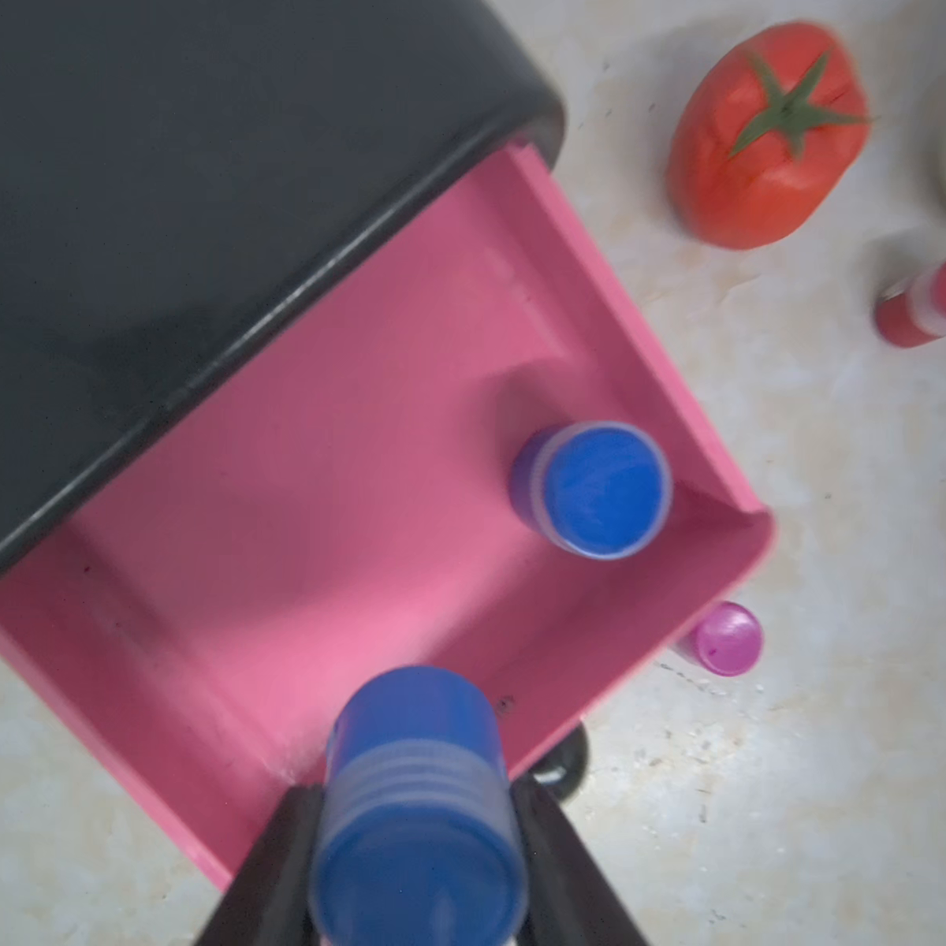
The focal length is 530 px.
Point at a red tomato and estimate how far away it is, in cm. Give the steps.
Position in the image: (764, 146)
Edges: (701, 83), (831, 189)
Span in the image = √((831 - 701)² + (189 - 83)²) = 168 px
Physical span ≈ 7.1 cm
Depth = focal length · physical span / span in the image = 530 · 7.1 / 168 = 22.4 cm
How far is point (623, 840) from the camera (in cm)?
27.9
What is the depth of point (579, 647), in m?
0.150
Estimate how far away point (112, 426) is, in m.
0.108
